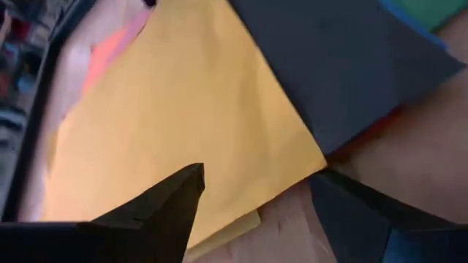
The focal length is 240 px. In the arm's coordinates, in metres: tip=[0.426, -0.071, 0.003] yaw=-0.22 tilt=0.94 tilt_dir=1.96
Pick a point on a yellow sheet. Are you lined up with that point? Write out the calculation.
Yellow sheet: pixel (186, 105)
Spot straight below the gripper: (264, 176)
Error right in the image: about -0.056 m
Error up in the image: about 0.055 m
Image right, in the arm's axes = (cos(yaw), sin(yaw)) = (cos(-0.22), sin(-0.22)) = (0.976, -0.218)
Image up, in the arm's axes = (-sin(yaw), cos(yaw)) = (0.218, 0.976)
Move = error right * image right + error up * image up = -0.056 * (0.976, -0.218) + 0.055 * (0.218, 0.976) = (-0.043, 0.066) m
New position = tip + move = (0.426, -0.071) + (-0.043, 0.066) = (0.383, -0.005) m
Length of the move = sqrt((-0.043)^2 + 0.066^2) = 0.079 m
Lined up (within 0.02 m)? 0.079 >= 0.02, so no
